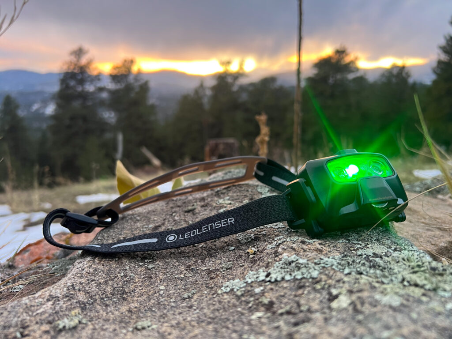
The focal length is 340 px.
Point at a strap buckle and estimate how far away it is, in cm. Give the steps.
Location: (79, 223)
Edges: (61, 220), (97, 226)
Size in the image = √((97 - 61)² + (226 - 220)²) = 36 px
Real size ≈ 2.8 cm
Depth = focal length · real size / size in the image = 340 · 2.8 / 36 = 26.4 cm
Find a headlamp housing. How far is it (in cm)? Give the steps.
Location: (346, 192)
Edges: (291, 201), (401, 184)
Size in the image = √((401 - 291)² + (201 - 184)²) = 111 px
Real size ≈ 6.4 cm
Depth = focal length · real size / size in the image = 340 · 6.4 / 111 = 19.6 cm
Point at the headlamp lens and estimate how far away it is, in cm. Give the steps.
Location: (359, 167)
Edges: (328, 169), (390, 166)
Size in the image = √((390 - 328)² + (169 - 166)²) = 62 px
Real size ≈ 3.7 cm
Depth = focal length · real size / size in the image = 340 · 3.7 / 62 = 20.3 cm
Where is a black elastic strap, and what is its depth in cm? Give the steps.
Location: (193, 231)
Edges: (46, 240), (294, 212)
Size in the image = √((294 - 46)² + (240 - 212)²) = 250 px
Real size ≈ 15.8 cm
Depth = focal length · real size / size in the image = 340 · 15.8 / 250 = 21.5 cm
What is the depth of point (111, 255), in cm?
22.3
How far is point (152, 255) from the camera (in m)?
0.22
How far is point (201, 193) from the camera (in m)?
0.34
